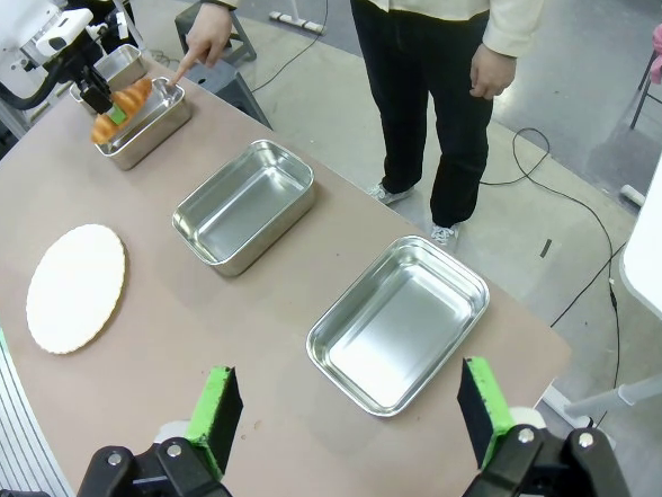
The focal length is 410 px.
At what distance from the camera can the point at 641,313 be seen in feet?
3.939

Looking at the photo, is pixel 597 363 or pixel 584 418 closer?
pixel 584 418

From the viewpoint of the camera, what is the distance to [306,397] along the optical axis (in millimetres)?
441

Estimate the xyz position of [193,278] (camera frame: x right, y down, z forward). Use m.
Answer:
(-0.191, 0.041, 0.541)

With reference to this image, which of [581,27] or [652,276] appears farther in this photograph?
[581,27]

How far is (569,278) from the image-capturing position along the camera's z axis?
133.0 centimetres

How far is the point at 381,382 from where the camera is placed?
0.437 meters

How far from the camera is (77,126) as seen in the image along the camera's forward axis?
789 millimetres

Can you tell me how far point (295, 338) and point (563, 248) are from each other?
1312mm

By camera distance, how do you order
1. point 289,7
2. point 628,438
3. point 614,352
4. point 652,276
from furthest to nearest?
point 289,7 > point 614,352 > point 628,438 > point 652,276

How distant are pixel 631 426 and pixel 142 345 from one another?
1.454m

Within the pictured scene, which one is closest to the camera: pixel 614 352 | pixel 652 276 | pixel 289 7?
pixel 652 276

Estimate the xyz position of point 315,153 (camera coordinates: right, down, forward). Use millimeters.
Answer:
(-69, -433, 1828)

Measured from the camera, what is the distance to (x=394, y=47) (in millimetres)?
872

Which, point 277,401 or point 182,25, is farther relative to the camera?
point 182,25

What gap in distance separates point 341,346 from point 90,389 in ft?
1.196

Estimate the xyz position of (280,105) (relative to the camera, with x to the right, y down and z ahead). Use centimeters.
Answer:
(-26.1, -74.9, 203.1)

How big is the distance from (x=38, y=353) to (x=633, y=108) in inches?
100.95

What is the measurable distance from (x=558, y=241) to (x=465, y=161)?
2.034ft

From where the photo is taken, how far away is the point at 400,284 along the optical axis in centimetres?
48.5

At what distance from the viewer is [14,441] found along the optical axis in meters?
0.604

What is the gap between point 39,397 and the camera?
1.599 feet

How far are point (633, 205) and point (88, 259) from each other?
191.0 centimetres
